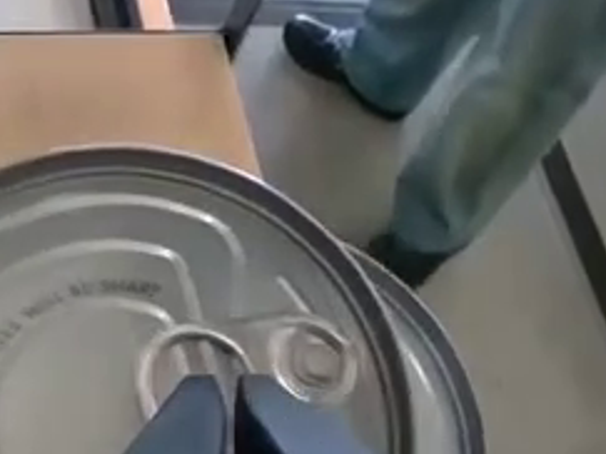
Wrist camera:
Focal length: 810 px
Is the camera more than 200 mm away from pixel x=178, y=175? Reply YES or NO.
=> NO.
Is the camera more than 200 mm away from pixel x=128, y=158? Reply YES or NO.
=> NO.
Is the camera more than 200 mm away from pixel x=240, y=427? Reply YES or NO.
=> NO.
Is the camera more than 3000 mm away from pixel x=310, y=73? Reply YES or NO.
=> NO.
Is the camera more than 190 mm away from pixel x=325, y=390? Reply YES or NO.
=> NO.
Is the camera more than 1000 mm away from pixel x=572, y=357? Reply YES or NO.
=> YES.
